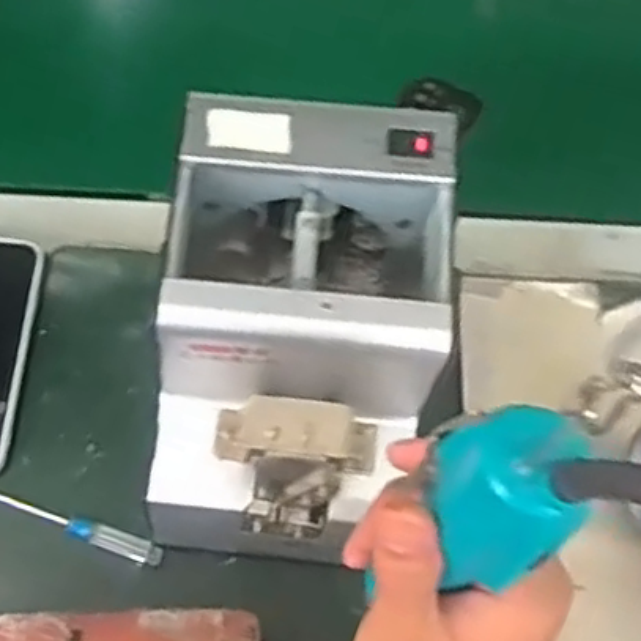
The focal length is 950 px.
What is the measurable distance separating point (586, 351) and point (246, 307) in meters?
0.260

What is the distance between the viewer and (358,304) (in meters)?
0.405

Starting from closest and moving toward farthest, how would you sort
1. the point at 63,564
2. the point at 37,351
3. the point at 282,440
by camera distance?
the point at 282,440 < the point at 63,564 < the point at 37,351

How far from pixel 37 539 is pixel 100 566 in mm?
37

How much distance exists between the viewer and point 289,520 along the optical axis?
0.436 meters

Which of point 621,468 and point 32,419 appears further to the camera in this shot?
point 32,419

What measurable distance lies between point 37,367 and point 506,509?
0.328 meters

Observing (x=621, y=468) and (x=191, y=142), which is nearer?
(x=621, y=468)

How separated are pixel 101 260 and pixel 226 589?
0.666ft

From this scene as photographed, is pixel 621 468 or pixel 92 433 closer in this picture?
pixel 621 468

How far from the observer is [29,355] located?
1.740 feet

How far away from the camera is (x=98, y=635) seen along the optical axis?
1.396ft

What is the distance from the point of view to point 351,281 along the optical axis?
514mm

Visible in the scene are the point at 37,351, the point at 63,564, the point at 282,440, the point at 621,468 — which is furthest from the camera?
the point at 37,351

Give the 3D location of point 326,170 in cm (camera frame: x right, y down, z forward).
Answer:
(0.1, -6.6, 44.5)

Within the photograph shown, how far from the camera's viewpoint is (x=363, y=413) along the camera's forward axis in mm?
455

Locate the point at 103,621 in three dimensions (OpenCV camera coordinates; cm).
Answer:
(-10.2, 14.2, 42.9)

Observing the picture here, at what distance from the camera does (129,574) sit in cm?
48.6

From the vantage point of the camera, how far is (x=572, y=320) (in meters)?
0.585

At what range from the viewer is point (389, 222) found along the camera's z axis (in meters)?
0.467

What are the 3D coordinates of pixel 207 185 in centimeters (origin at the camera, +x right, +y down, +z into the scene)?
(-5.4, -6.2, 45.2)

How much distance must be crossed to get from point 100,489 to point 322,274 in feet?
0.547

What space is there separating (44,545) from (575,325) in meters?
0.329
